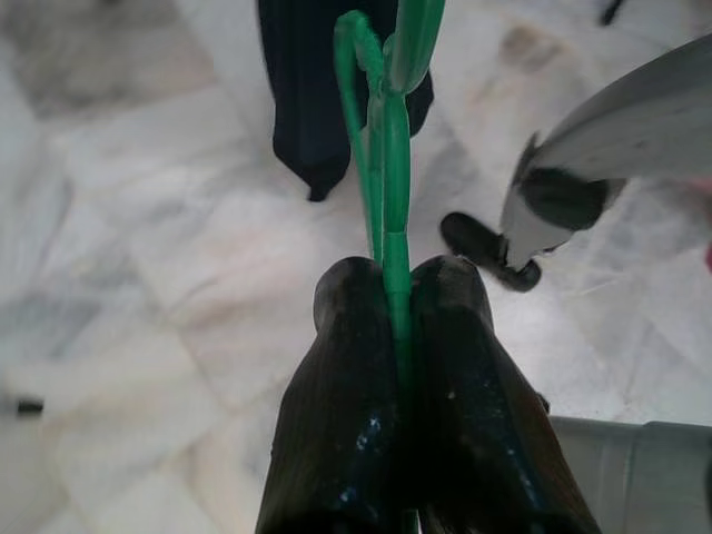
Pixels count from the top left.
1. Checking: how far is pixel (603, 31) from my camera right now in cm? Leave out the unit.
87.3
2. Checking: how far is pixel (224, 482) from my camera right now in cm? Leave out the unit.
72.6
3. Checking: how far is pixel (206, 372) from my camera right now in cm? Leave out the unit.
73.8
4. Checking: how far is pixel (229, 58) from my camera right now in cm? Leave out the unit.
82.8
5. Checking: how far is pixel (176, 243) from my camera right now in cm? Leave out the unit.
75.4
